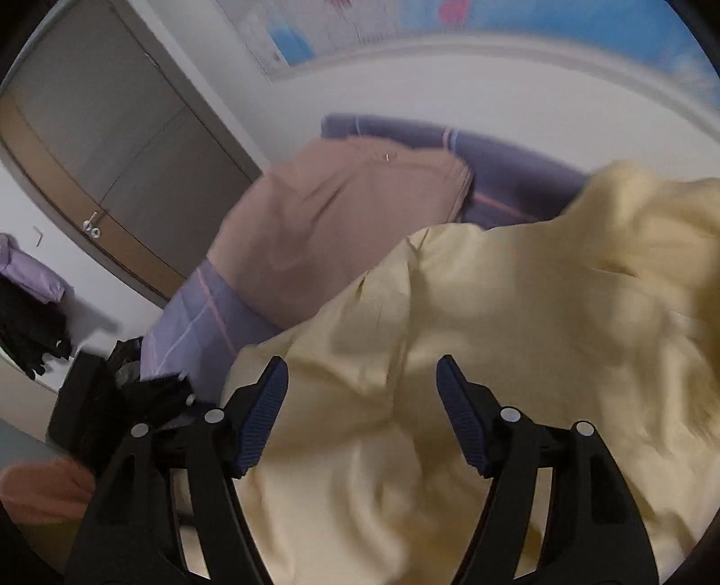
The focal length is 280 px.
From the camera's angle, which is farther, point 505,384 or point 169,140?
point 169,140

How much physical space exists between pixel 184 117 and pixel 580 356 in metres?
1.32

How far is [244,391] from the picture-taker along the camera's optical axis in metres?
0.08

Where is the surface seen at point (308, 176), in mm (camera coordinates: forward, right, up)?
(284, -58, 130)

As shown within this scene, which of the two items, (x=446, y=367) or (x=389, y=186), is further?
(x=389, y=186)

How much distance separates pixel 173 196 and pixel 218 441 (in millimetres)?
1248

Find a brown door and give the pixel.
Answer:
(112, 149)

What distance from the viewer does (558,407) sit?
106 mm

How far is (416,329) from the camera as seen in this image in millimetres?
159

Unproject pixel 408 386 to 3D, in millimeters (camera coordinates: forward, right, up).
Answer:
(144, 25, -50)

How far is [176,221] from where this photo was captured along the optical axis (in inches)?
39.52

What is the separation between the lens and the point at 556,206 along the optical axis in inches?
6.45

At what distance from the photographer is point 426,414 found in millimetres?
134

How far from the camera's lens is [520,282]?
5.86 inches

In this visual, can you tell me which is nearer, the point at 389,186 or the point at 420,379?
the point at 420,379

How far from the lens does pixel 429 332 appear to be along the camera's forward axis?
15.6 centimetres

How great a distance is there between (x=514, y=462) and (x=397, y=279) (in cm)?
12.2

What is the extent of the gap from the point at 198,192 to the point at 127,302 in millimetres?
631
